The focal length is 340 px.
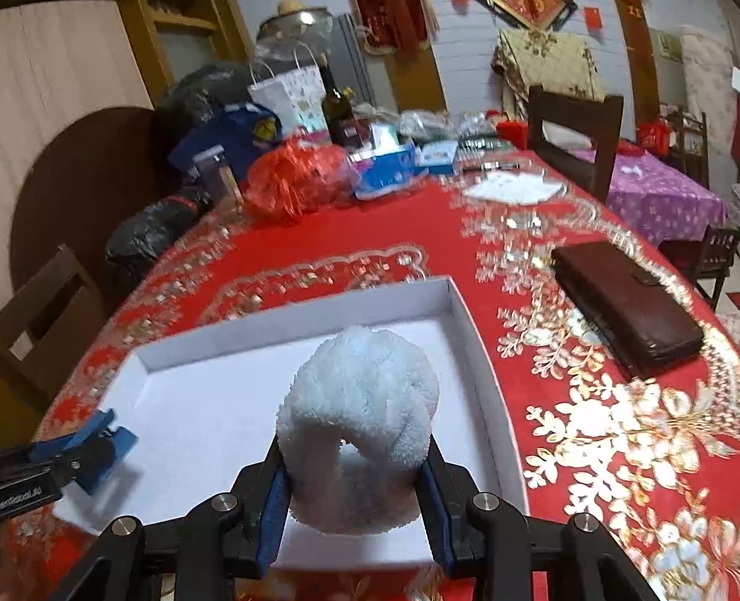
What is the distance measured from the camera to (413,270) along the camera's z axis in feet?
1.203

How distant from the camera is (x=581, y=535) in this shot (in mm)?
54

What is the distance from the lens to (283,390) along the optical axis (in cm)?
25.8

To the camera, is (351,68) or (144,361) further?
(351,68)

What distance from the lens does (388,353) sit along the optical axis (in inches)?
3.85

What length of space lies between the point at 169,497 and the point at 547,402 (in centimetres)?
27.4

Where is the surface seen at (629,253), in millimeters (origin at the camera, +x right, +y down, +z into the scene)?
(297, -66, 313)

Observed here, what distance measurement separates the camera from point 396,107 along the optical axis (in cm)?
231.7

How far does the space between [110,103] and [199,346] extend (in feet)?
4.919

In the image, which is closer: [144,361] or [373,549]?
[373,549]

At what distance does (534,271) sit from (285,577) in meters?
0.330

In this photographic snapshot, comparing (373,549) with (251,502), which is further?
(373,549)

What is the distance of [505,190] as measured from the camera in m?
0.513

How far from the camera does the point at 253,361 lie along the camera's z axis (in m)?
0.296

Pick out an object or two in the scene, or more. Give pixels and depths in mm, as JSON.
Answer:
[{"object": "red plastic bag", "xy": [296, 179], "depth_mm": 597}, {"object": "wooden chair", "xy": [575, 130], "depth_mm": 587}, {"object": "brown wallet", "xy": [628, 304], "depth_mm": 223}, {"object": "dark bottle", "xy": [336, 103], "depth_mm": 774}, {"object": "fluffy pale blue scrunchie", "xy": [361, 432], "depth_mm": 82}]

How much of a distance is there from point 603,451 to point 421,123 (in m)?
0.890

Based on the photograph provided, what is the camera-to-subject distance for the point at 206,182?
0.709 m

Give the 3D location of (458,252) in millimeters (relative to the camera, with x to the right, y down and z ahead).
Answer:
(99, -55, 378)
